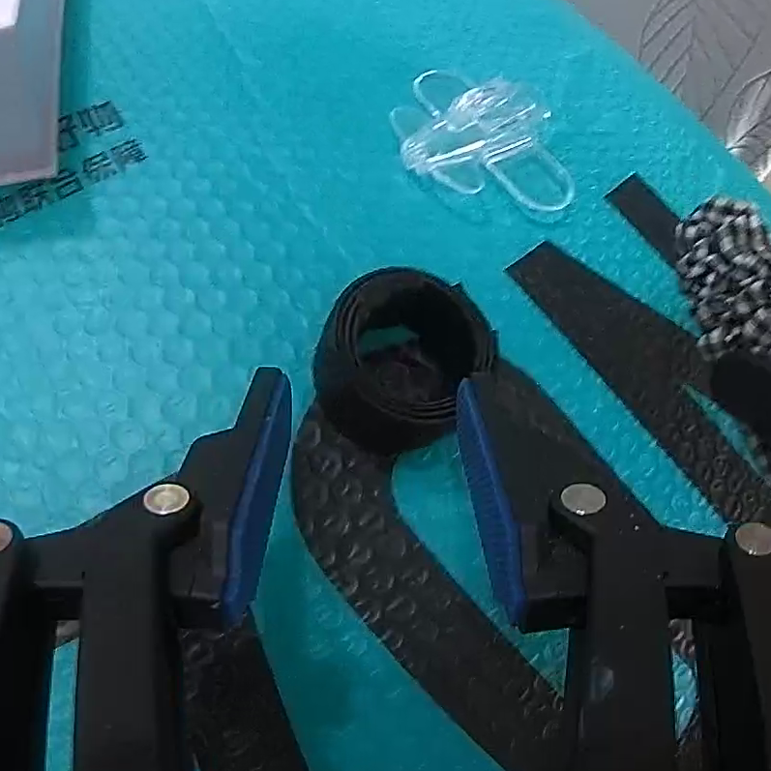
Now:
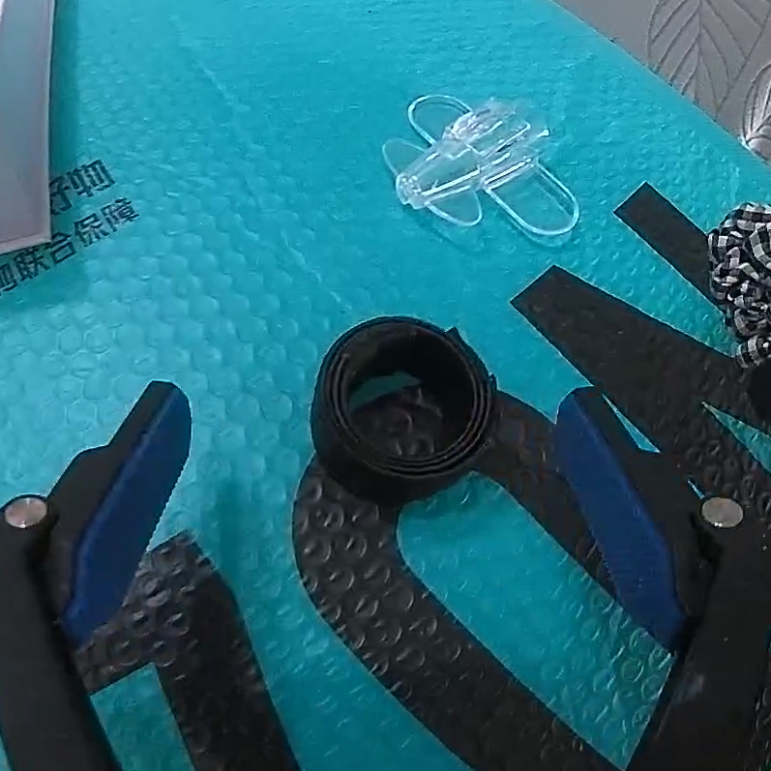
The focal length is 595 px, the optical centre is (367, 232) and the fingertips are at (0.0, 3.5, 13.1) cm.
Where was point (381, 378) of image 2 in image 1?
[382, 330]
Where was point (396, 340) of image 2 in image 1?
[404, 289]
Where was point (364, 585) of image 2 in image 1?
[358, 532]
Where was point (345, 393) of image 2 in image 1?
[356, 337]
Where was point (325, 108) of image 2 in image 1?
[334, 73]
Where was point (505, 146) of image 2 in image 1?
[506, 124]
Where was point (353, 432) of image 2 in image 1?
[364, 375]
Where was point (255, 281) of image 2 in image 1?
[262, 230]
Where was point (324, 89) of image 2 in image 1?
[333, 54]
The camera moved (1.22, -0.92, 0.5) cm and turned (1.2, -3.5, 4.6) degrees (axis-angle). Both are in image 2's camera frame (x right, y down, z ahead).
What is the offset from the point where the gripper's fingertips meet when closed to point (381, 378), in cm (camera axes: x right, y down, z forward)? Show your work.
In image 1: (382, 330)
Lens distortion: small
Without the rotation = (382, 330) rotated by (-1.2, 3.5, -4.6) degrees = (427, 340)
Shift in x = 427 − 381 = 46 px
Pixels from centre = 427 − 367 = 60 px
Depth = (focal length × move right − pixels from centre × move ahead) / shift = (595 × 1.22 − 60 × 0.5) / 46 = (725.9 − 30) / 46 = 695.9 / 46 = 15.1 cm
Right of the camera = (x − centre x) × depth / focal length = (381 − 367) × 15.1 / 595 = 0.4 cm
Down from the camera = (y − centre y) × depth / focal length = (378 − 232) × 15.1 / 595 = 3.7 cm
Offset = (right, down, depth) − fingertips = (0.4, 3.7, 15.1) − (0.0, 3.5, 13.1) = (0.4, 0.2, 2.0) cm
Would closing now pinch that exact spot? no
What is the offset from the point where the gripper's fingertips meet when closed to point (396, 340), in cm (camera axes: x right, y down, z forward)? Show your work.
In image 1: (404, 289)
Lens distortion: small
Without the rotation = (404, 289) rotated by (-1.2, 3.5, -4.6) degrees = (446, 297)
Shift in x = 446 − 396 = 50 px
Pixels from centre = 446 − 367 = 79 px
Depth = (focal length × move right − pixels from centre × move ahead) / shift = (595 × 1.22 − 79 × 0.5) / 50 = (725.9 − 39.5) / 50 = 686.4 / 50 = 13.7 cm
Right of the camera = (x − centre x) × depth / focal length = (396 − 367) × 13.7 / 595 = 0.7 cm
Down from the camera = (y − centre y) × depth / focal length = (340 − 232) × 13.7 / 595 = 2.5 cm
Offset = (right, down, depth) − fingertips = (0.7, 2.5, 13.7) − (0.0, 3.5, 13.1) = (0.7, -1.0, 0.6) cm
Would closing now pinch that exact spot? maybe
